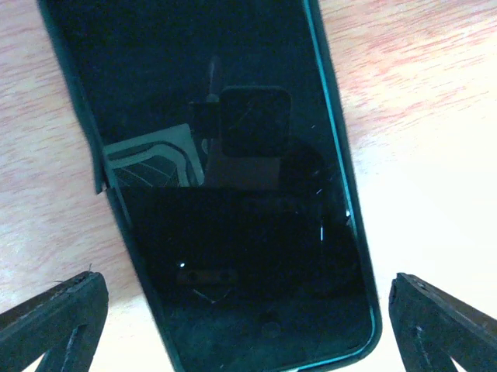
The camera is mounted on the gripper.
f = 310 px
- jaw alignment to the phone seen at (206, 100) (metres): 0.013 left / 0.054 up
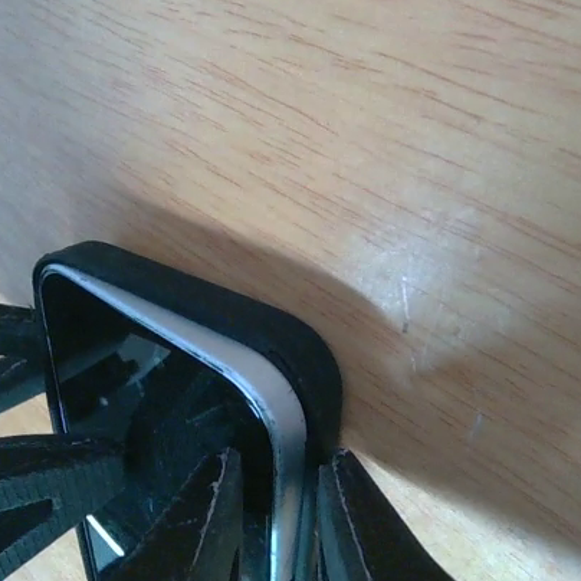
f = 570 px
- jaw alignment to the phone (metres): 0.026 left / 0.006 up
